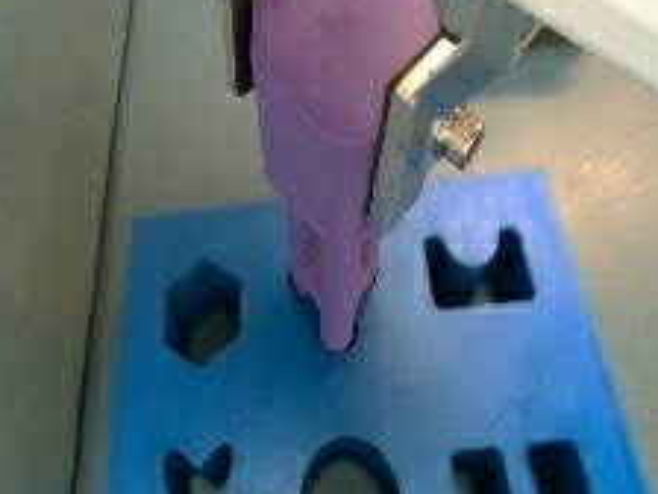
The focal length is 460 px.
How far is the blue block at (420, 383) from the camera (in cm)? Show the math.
Real size ≈ 23.0 cm
Edge pixels: (116, 383), (609, 383)
Apparent size = 609 - 116 = 493 px
Distance = focal length * real size / apparent size = 460 * 23.0 / 493 = 21.5 cm
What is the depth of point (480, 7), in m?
0.090
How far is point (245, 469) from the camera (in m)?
0.204
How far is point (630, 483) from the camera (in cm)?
19.1
